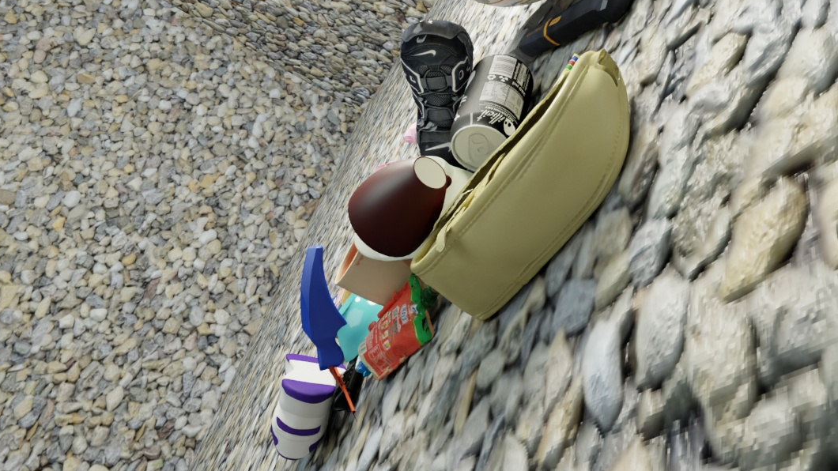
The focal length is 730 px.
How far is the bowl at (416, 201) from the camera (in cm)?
83.1
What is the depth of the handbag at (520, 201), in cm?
64.2
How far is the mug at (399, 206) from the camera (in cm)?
72.3
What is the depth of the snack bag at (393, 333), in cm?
82.9
